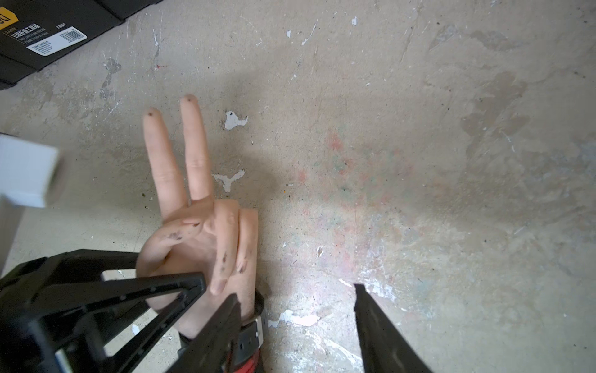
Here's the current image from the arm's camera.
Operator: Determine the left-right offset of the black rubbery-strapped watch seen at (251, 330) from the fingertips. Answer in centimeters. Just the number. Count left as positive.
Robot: +4.1
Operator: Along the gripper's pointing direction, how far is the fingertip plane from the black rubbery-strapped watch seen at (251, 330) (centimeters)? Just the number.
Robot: 4.8
